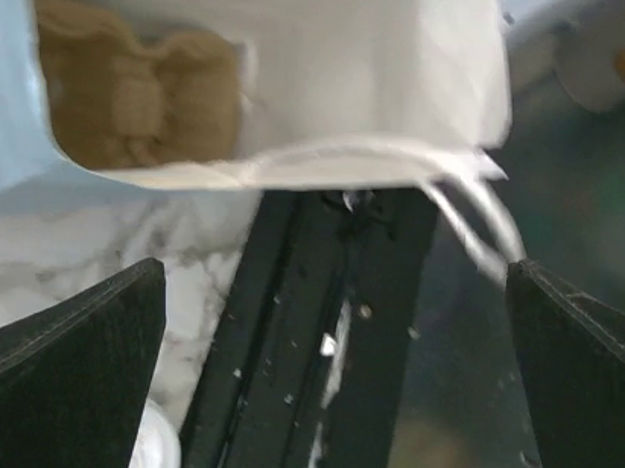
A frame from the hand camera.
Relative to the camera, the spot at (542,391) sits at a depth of 120 millimetres.
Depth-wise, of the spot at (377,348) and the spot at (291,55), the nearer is the spot at (291,55).
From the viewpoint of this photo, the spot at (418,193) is 555 millimetres away.
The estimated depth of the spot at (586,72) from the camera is 638 millimetres.
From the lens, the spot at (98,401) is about 116 millimetres away.
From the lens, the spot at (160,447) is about 418 millimetres away.
